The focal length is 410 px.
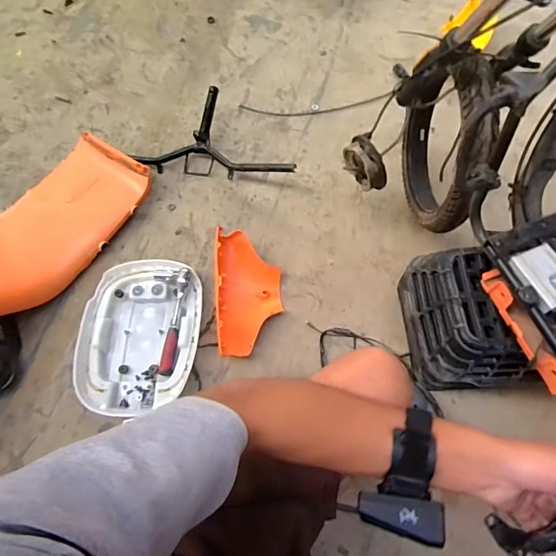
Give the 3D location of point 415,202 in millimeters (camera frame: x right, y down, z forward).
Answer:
(333, -183, 1001)

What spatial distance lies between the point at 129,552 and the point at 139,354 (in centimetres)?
70.1

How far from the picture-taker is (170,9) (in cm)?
142.9

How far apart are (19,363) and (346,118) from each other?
105.4cm

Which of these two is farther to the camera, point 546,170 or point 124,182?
point 124,182

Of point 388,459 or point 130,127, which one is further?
point 130,127

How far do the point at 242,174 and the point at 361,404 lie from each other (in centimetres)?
87.3

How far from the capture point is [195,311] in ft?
3.084

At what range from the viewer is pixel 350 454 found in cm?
35.2

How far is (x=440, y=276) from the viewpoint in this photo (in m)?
0.756

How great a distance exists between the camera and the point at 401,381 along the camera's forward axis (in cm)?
45.5

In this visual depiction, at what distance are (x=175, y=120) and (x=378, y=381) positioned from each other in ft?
3.498

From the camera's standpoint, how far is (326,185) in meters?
1.119

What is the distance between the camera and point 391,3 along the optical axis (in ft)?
4.650

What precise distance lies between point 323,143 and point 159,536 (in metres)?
1.088

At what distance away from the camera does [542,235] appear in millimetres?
672

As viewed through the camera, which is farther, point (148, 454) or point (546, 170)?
point (546, 170)

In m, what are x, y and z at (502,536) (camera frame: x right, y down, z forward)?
(0.231, 0.266, 0.425)

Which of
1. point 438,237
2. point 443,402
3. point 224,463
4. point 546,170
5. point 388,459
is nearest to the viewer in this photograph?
point 224,463

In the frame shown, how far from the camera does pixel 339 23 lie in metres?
1.387

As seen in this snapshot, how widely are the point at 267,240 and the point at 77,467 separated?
0.833m

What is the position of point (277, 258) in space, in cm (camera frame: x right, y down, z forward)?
(-0.1, -4.7, 102.2)

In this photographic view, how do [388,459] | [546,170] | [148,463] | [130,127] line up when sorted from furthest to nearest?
1. [130,127]
2. [546,170]
3. [388,459]
4. [148,463]
